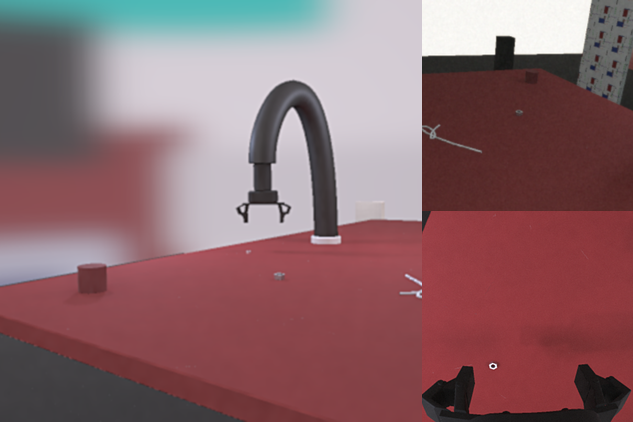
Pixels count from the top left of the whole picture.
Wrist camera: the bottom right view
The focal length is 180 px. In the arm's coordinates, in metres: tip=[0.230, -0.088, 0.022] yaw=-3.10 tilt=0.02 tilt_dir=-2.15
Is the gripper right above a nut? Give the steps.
Nut: pixel (493, 366)
Spot straight below the gripper: (520, 335)
Offset right in the image ≈ -0.035 m
Offset up in the image ≈ -0.048 m
Image right, in the arm's axes = (cos(yaw), sin(yaw)) = (cos(-3.10), sin(-3.10)) = (-0.999, -0.042)
Image up, in the arm's axes = (-sin(yaw), cos(yaw)) = (0.042, -0.999)
Move = offset right * image right + offset up * image up = -0.035 * (-0.999, -0.042) + (-0.048) * (0.042, -0.999) = (0.033, 0.049) m
Target = tip + move = (0.230, -0.088) + (0.033, 0.049) = (0.263, -0.039) m
Length of the move = sqrt(0.033^2 + 0.049^2) = 0.059 m
Lined up (within 0.02 m)? 0.059 >= 0.02, so no
